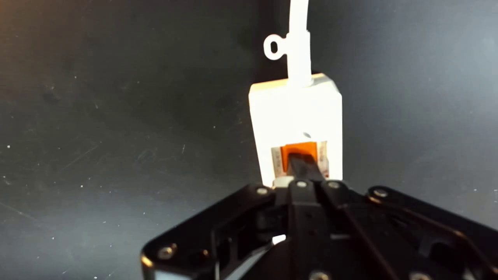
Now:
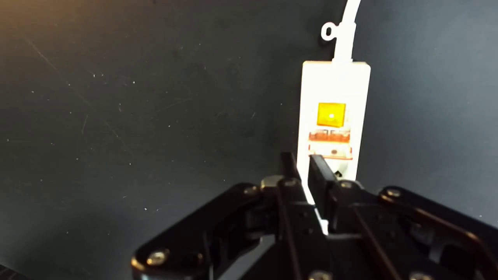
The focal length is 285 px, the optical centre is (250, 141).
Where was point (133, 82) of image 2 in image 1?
[8, 146]
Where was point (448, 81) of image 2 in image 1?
[417, 50]
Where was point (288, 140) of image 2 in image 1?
[237, 165]
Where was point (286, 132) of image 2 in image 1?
[231, 158]
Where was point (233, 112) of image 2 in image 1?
[156, 151]
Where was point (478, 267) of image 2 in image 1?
on the gripper
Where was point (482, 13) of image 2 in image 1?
out of view
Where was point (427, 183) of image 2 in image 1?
[411, 172]
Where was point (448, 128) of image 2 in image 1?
[425, 107]
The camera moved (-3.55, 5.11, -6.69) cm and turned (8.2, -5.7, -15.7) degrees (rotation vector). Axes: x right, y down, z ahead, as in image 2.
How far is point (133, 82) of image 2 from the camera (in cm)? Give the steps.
Same point in image 1: (8, 146)
Lens distortion: small
Without the rotation = (8, 146) rotated by (-8.2, 5.7, 15.7) degrees = (55, 127)
Disparity in x = 55 - 133 = -78 px
Pixels from centre = 55 - 250 = -195 px
Depth = (focal length · move right - pixels from centre · move ahead) / disparity = (285 · (-3.55) - (-195) · (-6.69)) / (-78) = (-1011.75 - 1304.55) / (-78) = -2316.3 / (-78) = 29.7 cm
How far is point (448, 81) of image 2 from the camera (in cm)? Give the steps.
Same point in image 1: (417, 50)
Lens distortion: small
Without the rotation = (417, 50) rotated by (-8.2, 5.7, 15.7) degrees = (467, 142)
Disparity in y = 142 - 81 = 61 px
Pixels from centre = 142 - 141 = 1 px
Depth = (focal length · move down - pixels from centre · move ahead) / disparity = (285 · 5.11 - 1 · (-6.69)) / 61 = (1456.35 - (-6.69)) / 61 = 1463.04 / 61 = 24.0 cm
